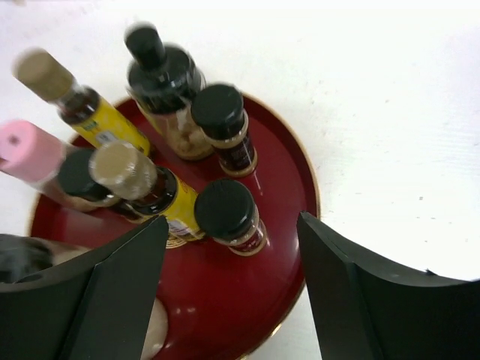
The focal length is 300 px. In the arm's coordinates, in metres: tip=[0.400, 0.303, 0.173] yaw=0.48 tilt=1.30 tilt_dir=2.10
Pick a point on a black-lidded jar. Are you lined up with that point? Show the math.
Black-lidded jar: at (166, 79)
Spot straight below the gripper: (264, 263)
Error right in the picture ≈ -0.058 m
Error up in the picture ≈ 0.125 m
Picture right, in the arm's axes = (cos(yaw), sin(yaw)) = (cos(0.48), sin(0.48)) = (0.887, 0.462)
Picture up, in the arm's axes = (-sin(yaw), cos(yaw)) = (-0.462, 0.887)
Move = error right × picture right + error up × picture up = -0.058 × (0.887, 0.462) + 0.125 × (-0.462, 0.887) = (-0.109, 0.084) m
Goal = tip + move = (0.400, 0.303) + (-0.109, 0.084) = (0.291, 0.387) m
Distance to move = √((-0.109)² + 0.084²) = 0.138 m
Lined up (within 0.02 m)? 0.138 ≥ 0.02, so no
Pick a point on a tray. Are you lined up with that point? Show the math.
Tray: at (227, 300)
Spot straight below the gripper: (264, 263)
Error right in the picture ≈ -0.036 m
Error up in the picture ≈ -0.032 m
Picture right, in the arm's axes = (cos(yaw), sin(yaw)) = (cos(0.48), sin(0.48)) = (0.887, 0.462)
Picture up, in the arm's axes = (-sin(yaw), cos(yaw)) = (-0.462, 0.887)
Move = error right × picture right + error up × picture up = -0.036 × (0.887, 0.462) + (-0.032) × (-0.462, 0.887) = (-0.017, -0.045) m
Goal = tip + move = (0.400, 0.303) + (-0.017, -0.045) = (0.383, 0.258) m
Distance to move = √((-0.017)² + (-0.045)²) = 0.048 m
Lined up (within 0.02 m)? 0.048 ≥ 0.02, so no
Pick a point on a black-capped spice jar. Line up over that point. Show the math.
Black-capped spice jar: at (219, 112)
Spot straight below the gripper: (264, 263)
Error right in the picture ≈ -0.017 m
Error up in the picture ≈ 0.093 m
Picture right, in the arm's axes = (cos(yaw), sin(yaw)) = (cos(0.48), sin(0.48)) = (0.887, 0.462)
Picture up, in the arm's axes = (-sin(yaw), cos(yaw)) = (-0.462, 0.887)
Move = error right × picture right + error up × picture up = -0.017 × (0.887, 0.462) + 0.093 × (-0.462, 0.887) = (-0.058, 0.075) m
Goal = tip + move = (0.400, 0.303) + (-0.058, 0.075) = (0.342, 0.378) m
Distance to move = √((-0.058)² + 0.075²) = 0.095 m
Lined up before the move (within 0.02 m)? 0.095 ≥ 0.02, so no
